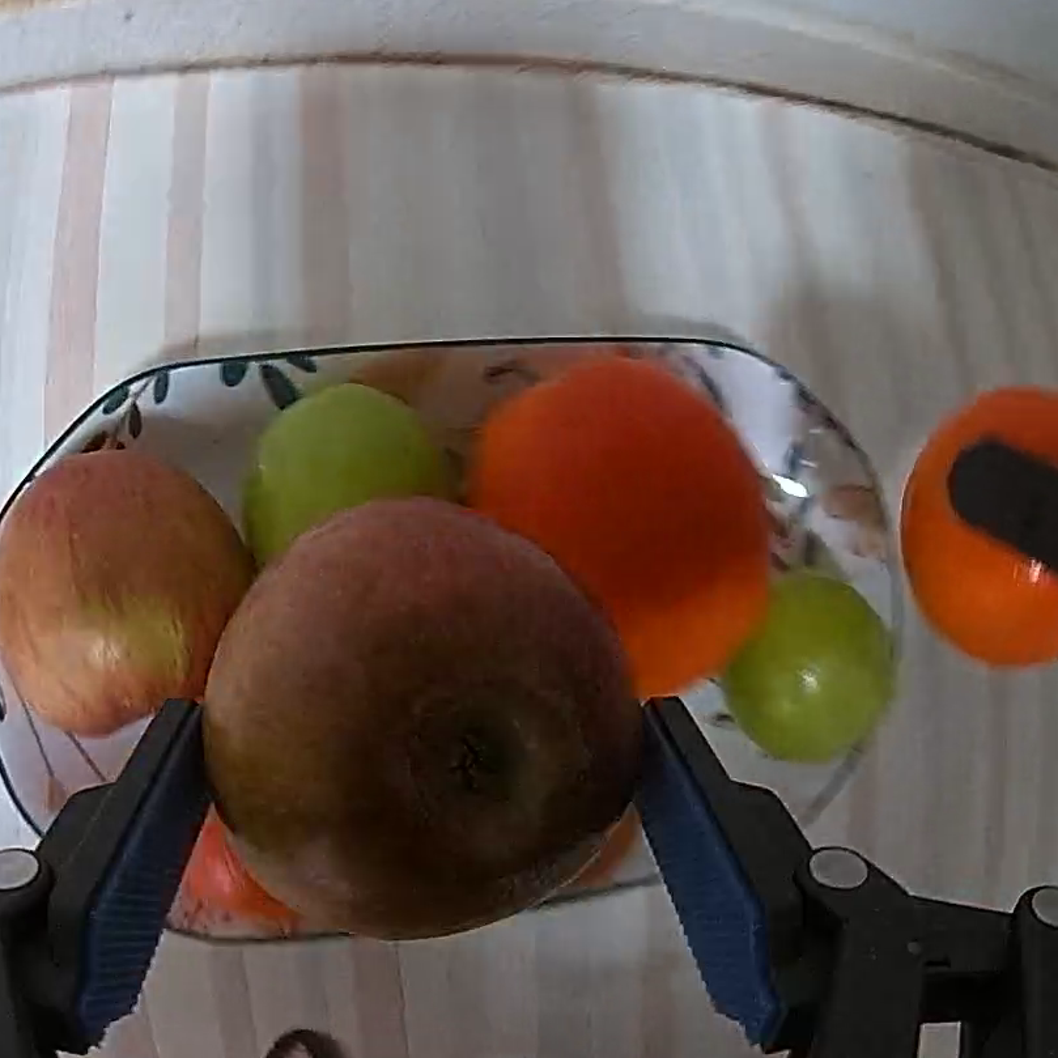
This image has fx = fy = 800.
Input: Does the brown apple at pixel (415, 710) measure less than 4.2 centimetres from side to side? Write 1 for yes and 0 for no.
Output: 0
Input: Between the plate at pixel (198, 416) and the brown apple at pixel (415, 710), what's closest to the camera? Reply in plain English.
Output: Between the plate at pixel (198, 416) and the brown apple at pixel (415, 710), the one closer to the camera is the brown apple.
